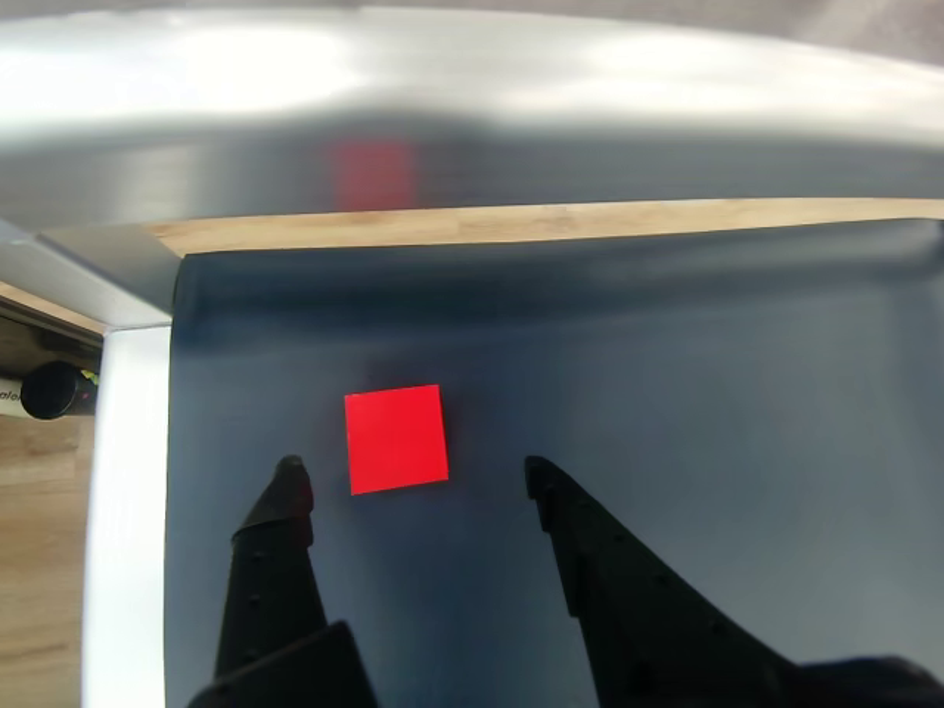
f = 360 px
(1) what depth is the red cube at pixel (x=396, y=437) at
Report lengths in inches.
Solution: 4
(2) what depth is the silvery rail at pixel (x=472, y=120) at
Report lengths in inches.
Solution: 3
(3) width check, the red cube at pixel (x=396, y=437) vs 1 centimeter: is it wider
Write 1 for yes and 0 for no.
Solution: 1
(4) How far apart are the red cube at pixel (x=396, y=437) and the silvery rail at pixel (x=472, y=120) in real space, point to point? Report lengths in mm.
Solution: 86
